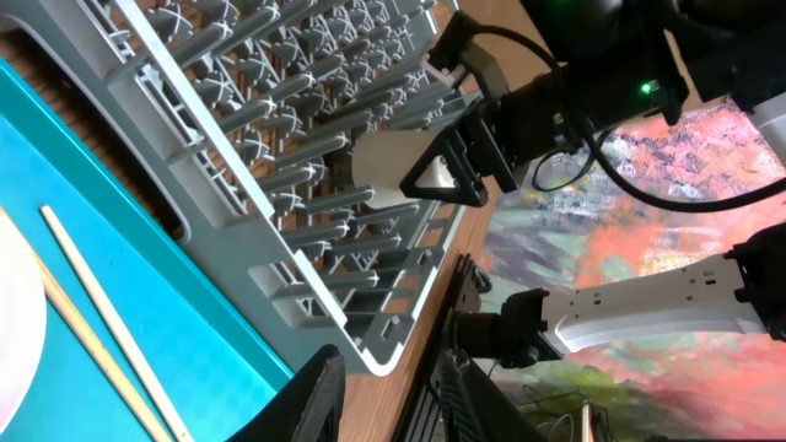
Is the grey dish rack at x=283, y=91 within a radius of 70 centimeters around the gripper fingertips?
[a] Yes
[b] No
a

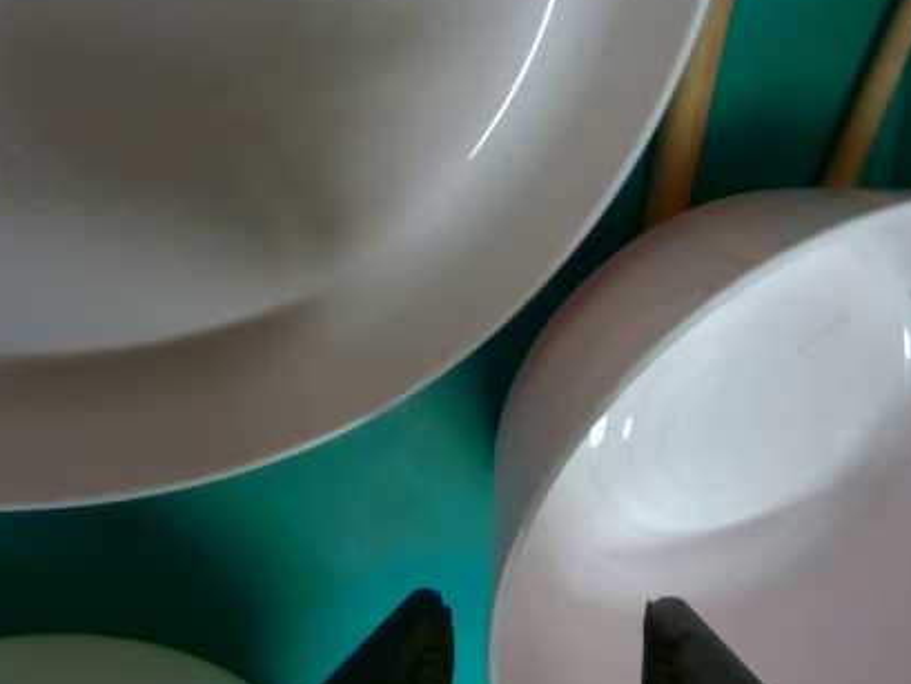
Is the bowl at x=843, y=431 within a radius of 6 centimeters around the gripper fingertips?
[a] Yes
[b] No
b

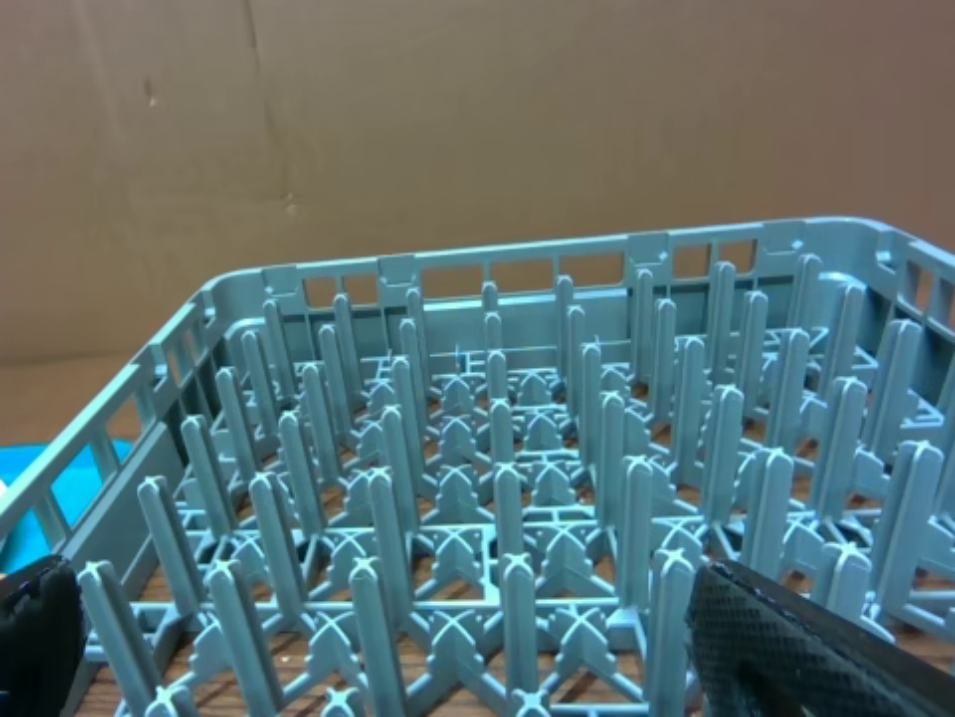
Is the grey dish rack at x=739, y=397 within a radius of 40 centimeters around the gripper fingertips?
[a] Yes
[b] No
a

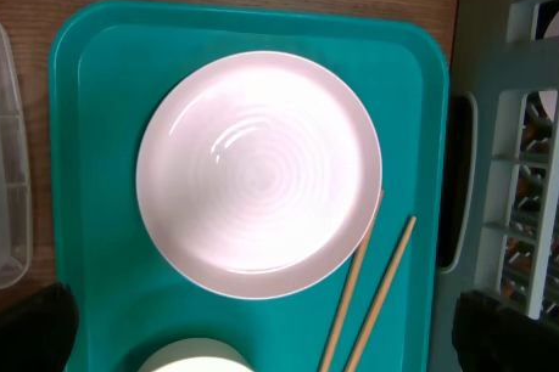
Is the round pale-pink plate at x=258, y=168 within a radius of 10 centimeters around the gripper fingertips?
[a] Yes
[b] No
b

